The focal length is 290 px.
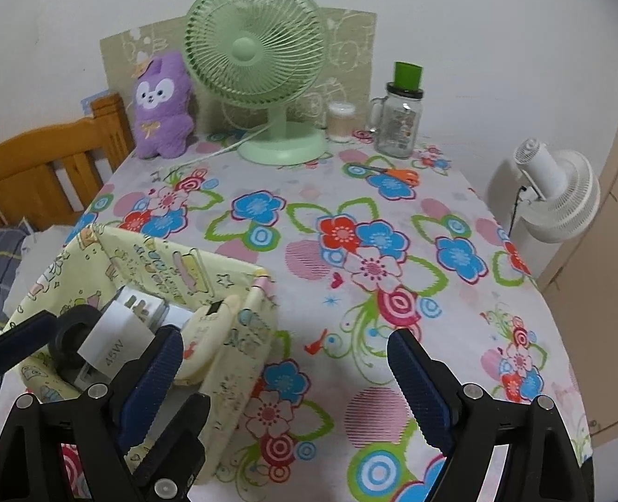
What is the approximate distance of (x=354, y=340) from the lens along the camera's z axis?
10.24 inches

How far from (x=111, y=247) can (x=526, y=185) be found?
2.865 ft

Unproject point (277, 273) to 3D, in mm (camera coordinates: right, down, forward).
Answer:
(-34, 24, 312)

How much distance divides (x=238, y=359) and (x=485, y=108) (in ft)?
2.565

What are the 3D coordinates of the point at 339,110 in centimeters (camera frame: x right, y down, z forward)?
(6.4, -27.6, 51.2)

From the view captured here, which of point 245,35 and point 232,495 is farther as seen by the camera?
point 245,35

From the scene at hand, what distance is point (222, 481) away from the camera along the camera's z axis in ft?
0.529

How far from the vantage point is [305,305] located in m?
0.285

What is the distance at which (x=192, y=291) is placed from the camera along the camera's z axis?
225 millimetres

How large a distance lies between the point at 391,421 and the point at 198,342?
17.0cm

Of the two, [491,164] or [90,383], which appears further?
[491,164]

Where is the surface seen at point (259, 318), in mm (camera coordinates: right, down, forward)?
(-32, 45, 184)

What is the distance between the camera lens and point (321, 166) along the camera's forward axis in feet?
1.571

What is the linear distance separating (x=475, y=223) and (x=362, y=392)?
322 millimetres

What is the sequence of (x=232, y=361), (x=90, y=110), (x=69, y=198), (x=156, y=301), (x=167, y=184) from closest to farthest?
(x=232, y=361), (x=156, y=301), (x=167, y=184), (x=90, y=110), (x=69, y=198)

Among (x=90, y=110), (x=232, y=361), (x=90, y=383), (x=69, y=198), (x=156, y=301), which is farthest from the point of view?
(x=69, y=198)

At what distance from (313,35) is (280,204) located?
0.805ft

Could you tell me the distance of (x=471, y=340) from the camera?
25.7 centimetres

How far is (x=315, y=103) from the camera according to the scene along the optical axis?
0.567 metres

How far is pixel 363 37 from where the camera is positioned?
0.463 meters

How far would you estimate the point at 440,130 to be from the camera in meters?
0.620

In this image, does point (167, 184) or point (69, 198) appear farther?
point (69, 198)

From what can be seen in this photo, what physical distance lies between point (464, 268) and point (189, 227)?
365 millimetres
